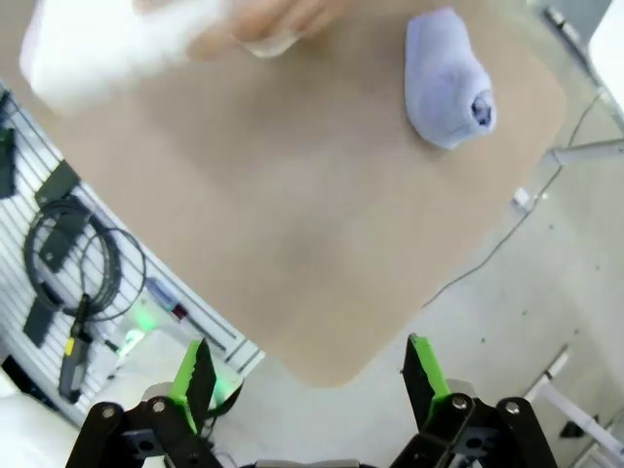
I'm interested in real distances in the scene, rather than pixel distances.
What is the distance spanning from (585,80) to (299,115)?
5.996 feet

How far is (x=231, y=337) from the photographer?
59.3 cm

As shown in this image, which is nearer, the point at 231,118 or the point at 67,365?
the point at 231,118

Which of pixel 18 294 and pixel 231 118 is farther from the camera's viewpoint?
pixel 18 294

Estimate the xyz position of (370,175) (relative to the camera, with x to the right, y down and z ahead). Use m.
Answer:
(0.071, -0.081, 0.429)

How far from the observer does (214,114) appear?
41.4 centimetres

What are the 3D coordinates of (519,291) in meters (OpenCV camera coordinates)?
(0.944, 0.231, 1.421)

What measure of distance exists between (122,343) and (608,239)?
2.123 metres

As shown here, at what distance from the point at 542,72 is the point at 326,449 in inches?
64.24

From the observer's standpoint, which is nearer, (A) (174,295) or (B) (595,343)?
(A) (174,295)

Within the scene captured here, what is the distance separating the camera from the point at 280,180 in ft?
1.396

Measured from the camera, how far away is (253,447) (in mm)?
1435

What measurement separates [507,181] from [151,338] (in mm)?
600

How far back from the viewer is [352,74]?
414mm

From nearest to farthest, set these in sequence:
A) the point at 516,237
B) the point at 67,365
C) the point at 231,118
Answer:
the point at 231,118
the point at 67,365
the point at 516,237

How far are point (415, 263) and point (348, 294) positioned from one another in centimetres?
9.6

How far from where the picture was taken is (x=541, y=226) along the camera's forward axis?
4.573ft

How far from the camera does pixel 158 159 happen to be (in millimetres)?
417

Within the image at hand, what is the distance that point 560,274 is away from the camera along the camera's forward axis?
142.3 centimetres

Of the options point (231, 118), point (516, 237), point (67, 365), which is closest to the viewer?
point (231, 118)

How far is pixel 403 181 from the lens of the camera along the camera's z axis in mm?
431

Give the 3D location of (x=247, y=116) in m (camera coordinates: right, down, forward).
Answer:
(-0.081, -0.154, 0.416)

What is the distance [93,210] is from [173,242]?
26.7cm
